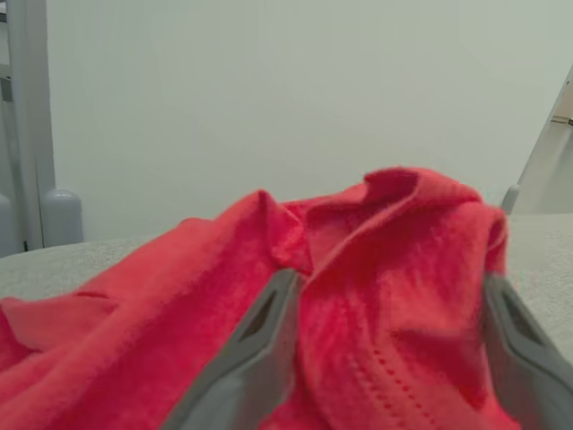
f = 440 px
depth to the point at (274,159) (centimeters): 69.2
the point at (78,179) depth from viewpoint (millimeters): 594
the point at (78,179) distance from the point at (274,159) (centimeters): 25.7
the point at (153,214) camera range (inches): 25.8
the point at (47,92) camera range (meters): 0.537
